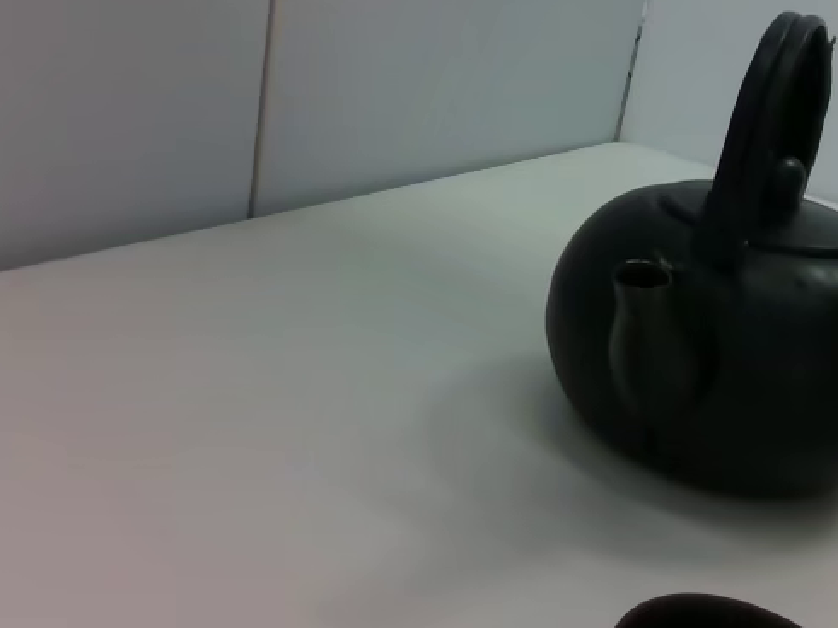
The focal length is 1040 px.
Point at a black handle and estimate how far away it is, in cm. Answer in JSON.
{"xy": [767, 161], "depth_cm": 33.3}
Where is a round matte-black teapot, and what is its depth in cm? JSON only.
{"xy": [744, 337], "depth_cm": 32.2}
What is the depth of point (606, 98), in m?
0.83
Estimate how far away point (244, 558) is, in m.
0.28
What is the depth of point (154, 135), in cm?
47.4
